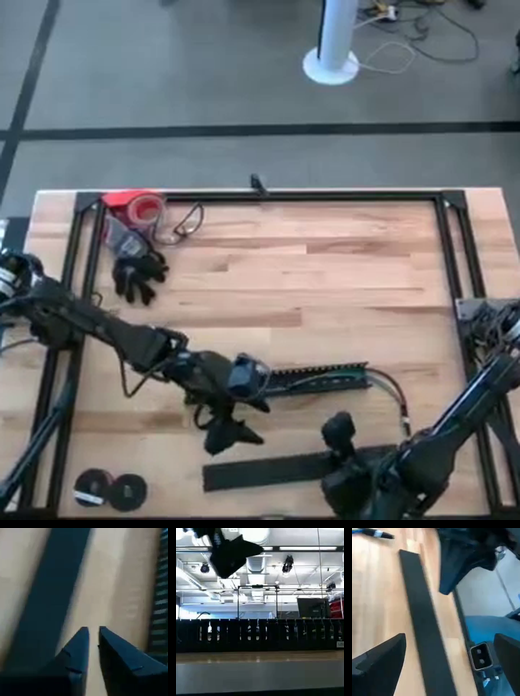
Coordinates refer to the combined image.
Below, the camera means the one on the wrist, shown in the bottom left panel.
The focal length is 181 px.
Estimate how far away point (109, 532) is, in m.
0.237
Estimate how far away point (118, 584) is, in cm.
23.2
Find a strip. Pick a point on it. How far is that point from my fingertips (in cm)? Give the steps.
Where the fingertips would meet: at (99, 637), depth ≈ 10.9 cm
Strip: at (54, 578), depth ≈ 18.8 cm
Forward = object depth - fingertip depth = 18.8 - 10.9 = 7.9 cm
Right of the fingertips ≈ -3.9 cm
Down from the fingertips ≈ -4.8 cm
Total distance = √(forward² + right² + down²) = √(7.9² + (-3.9)² + (-4.8)²) = 10.0 cm
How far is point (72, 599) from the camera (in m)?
0.195
